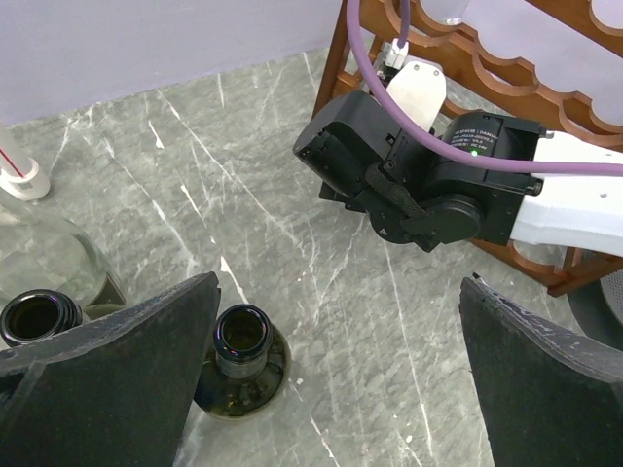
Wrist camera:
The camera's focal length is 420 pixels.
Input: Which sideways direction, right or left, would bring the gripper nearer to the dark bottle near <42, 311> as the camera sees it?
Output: left
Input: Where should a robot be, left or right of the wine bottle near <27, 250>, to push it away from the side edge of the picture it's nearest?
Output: left
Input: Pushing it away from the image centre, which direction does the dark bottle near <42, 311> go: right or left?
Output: left
